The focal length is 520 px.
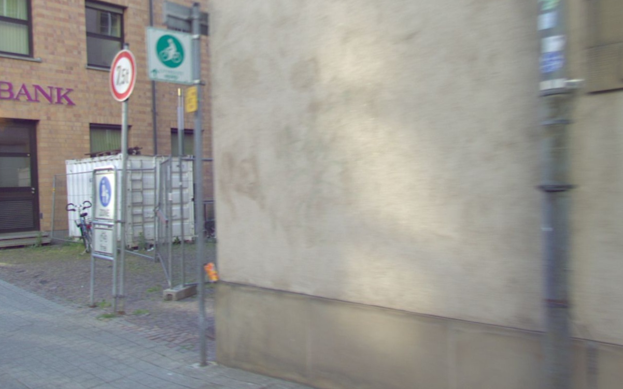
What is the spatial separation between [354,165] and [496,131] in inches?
35.5

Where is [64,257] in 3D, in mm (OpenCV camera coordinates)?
(-6056, 1508, 11949)

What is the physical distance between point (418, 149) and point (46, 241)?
1354cm

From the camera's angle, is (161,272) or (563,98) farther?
(161,272)

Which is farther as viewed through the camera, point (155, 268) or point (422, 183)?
point (155, 268)

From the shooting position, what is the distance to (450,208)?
310 centimetres

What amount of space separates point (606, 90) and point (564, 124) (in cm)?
22

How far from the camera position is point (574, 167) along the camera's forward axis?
261 centimetres

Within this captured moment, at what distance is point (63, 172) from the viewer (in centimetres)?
1427

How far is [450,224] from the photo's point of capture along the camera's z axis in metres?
3.10

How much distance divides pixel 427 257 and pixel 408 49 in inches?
47.3

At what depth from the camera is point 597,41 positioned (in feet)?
8.65

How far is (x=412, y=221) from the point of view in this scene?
127 inches

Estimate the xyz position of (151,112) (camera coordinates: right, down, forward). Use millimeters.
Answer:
(-5341, -2674, 16628)

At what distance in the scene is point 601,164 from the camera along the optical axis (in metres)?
2.64

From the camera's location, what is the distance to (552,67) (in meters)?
2.75

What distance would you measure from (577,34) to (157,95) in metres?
15.8

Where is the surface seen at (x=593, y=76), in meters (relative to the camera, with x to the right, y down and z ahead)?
(1.29, -0.53, 2.65)

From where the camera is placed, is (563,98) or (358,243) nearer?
(563,98)

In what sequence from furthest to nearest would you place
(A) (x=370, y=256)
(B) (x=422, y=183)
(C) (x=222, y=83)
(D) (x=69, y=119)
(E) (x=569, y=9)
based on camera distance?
(D) (x=69, y=119) > (C) (x=222, y=83) > (A) (x=370, y=256) > (B) (x=422, y=183) > (E) (x=569, y=9)

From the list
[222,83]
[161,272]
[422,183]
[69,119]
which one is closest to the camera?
[422,183]

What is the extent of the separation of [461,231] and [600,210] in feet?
2.18

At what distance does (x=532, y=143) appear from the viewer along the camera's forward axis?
282 cm
